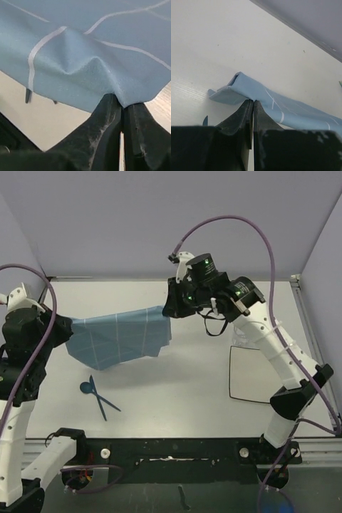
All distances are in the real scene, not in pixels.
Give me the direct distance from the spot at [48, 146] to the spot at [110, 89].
16.3 inches

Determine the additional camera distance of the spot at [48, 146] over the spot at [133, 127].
17.1 inches

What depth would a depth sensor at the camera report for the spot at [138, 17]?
9.7 inches

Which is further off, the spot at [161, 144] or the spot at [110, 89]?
The spot at [110, 89]

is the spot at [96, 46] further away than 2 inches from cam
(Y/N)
Y

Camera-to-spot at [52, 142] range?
20.8 inches

